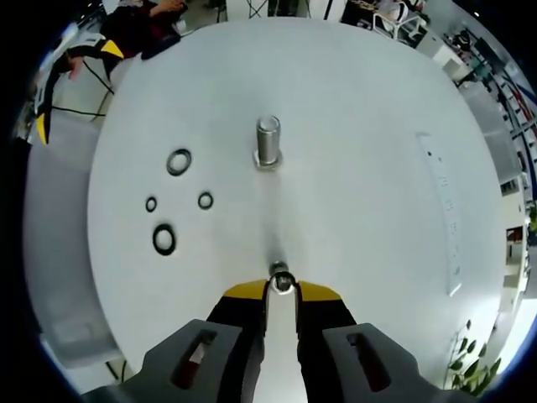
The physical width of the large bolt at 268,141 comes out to 18 millimeters.
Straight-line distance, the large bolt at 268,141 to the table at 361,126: 151 millimeters.
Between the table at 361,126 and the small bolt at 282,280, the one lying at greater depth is the table.
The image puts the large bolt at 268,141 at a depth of 137 millimeters.
